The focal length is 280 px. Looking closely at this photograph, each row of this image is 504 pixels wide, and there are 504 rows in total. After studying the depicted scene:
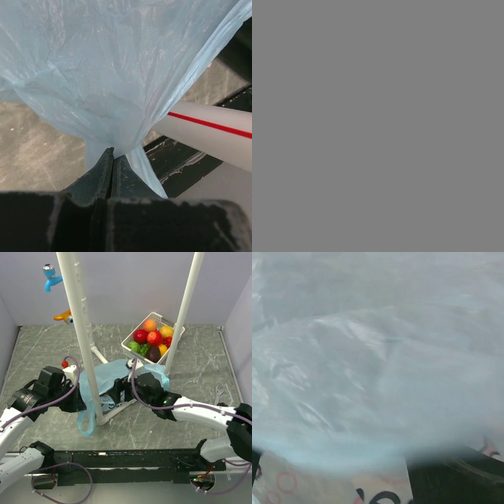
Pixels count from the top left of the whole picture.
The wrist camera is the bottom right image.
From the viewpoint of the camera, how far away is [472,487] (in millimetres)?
70

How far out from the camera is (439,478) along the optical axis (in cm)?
9.3

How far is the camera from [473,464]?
8.3 cm

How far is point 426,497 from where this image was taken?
0.11m

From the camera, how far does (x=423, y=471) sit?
0.11 metres

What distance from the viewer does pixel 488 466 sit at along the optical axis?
8.0 centimetres

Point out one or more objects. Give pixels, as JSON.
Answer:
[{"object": "white panel", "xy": [322, 502]}, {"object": "plastic bag", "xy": [372, 373]}]

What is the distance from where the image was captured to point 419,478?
115 millimetres
